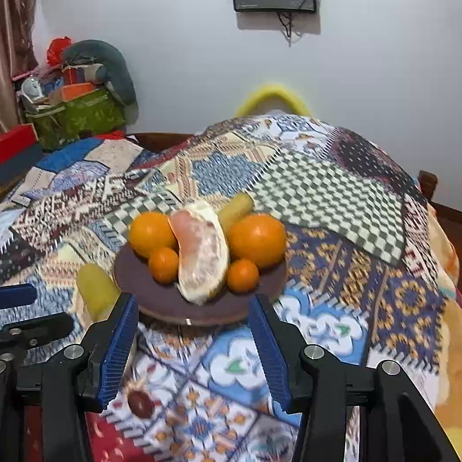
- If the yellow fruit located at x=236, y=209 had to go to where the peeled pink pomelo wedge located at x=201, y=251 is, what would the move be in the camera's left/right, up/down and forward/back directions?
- Left by 4.6 centimetres, down by 4.8 centimetres and back by 6.5 centimetres.
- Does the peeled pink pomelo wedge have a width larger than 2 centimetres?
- Yes.
